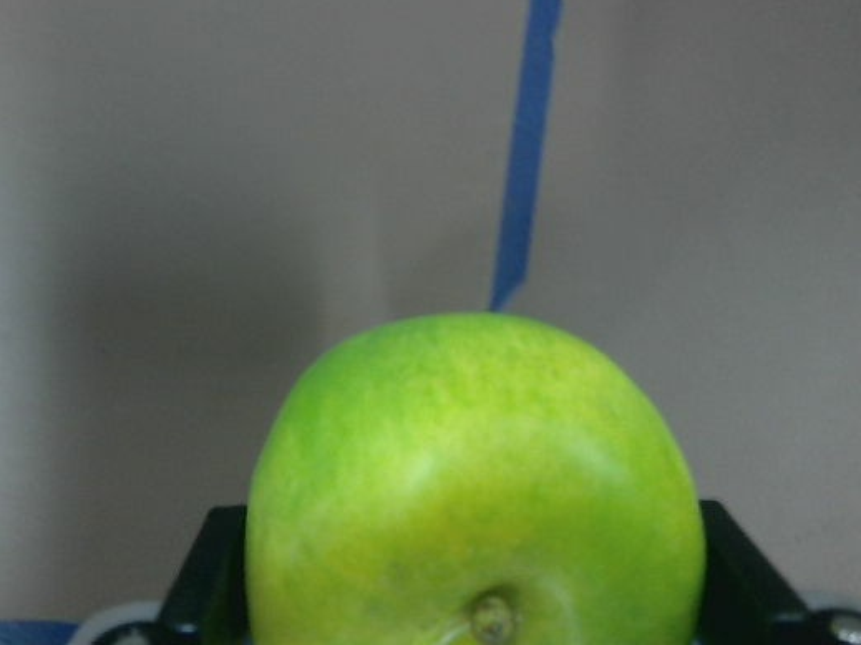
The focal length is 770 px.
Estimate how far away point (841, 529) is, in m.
0.256
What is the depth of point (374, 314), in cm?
23.3
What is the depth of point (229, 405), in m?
0.233
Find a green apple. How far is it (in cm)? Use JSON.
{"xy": [468, 483], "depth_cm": 11.7}
